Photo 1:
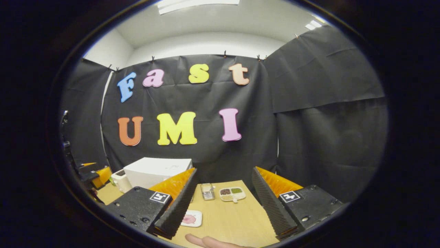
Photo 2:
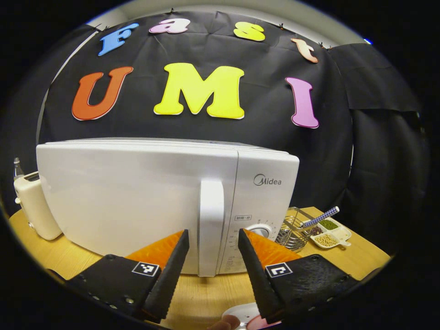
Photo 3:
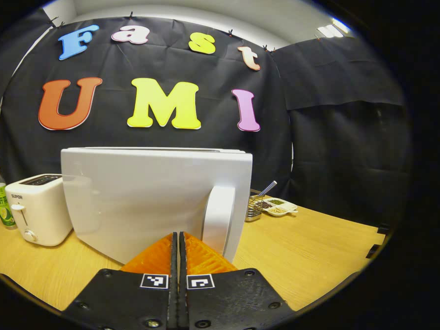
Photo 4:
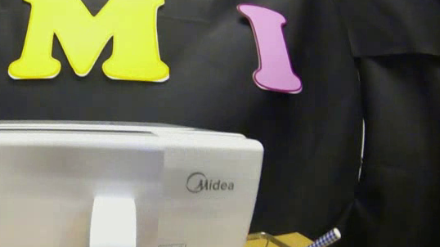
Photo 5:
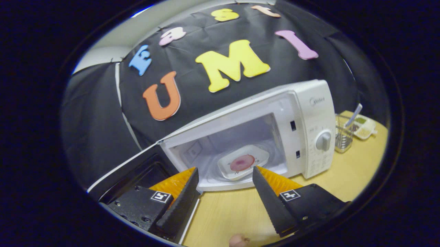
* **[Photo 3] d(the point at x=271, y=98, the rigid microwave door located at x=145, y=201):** 1.13 meters
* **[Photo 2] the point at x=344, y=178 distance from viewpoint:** 0.64 meters
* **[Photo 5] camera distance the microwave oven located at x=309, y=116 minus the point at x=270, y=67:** -0.31 meters
